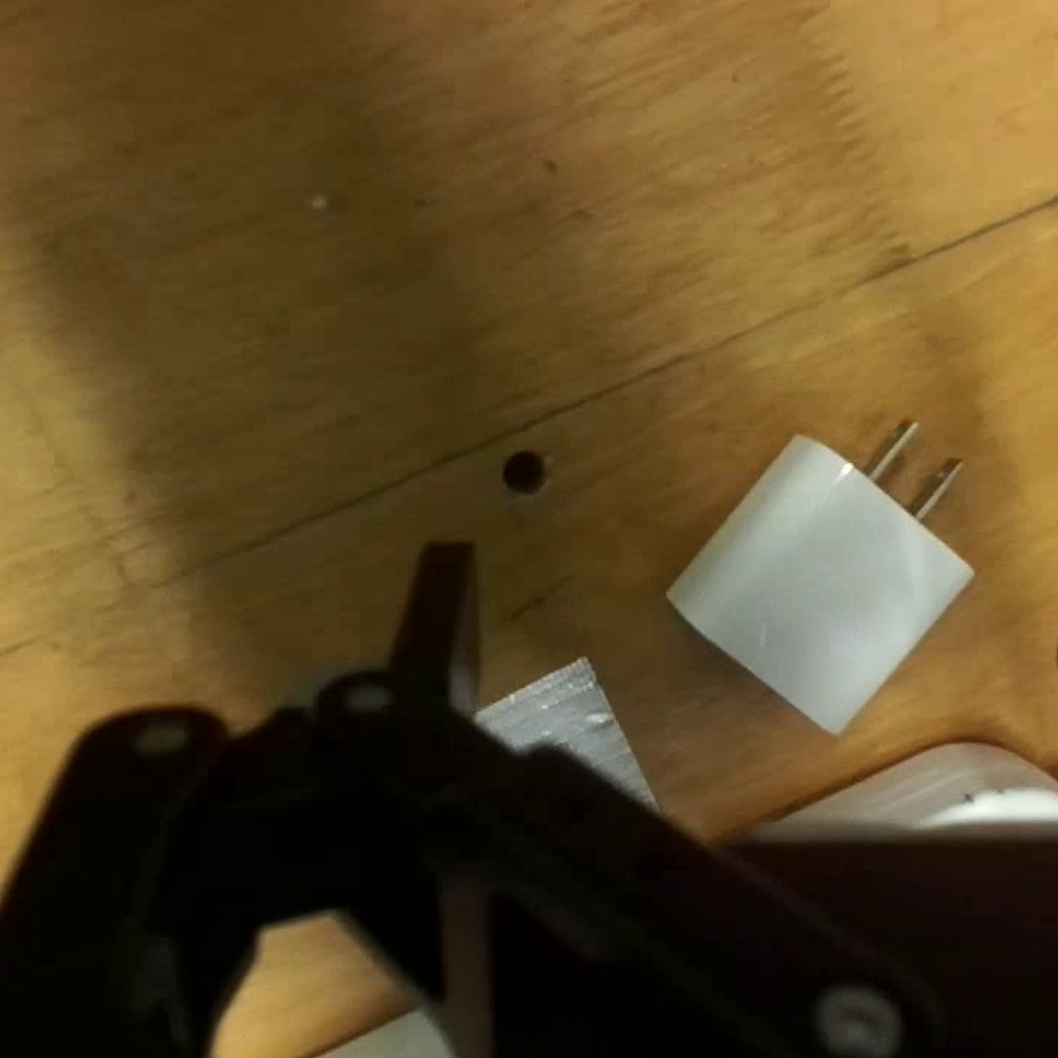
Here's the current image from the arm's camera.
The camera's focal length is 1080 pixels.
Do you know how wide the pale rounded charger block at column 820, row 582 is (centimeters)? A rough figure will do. roughly 5 centimeters
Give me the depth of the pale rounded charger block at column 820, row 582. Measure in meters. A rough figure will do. roughly 0.22 meters
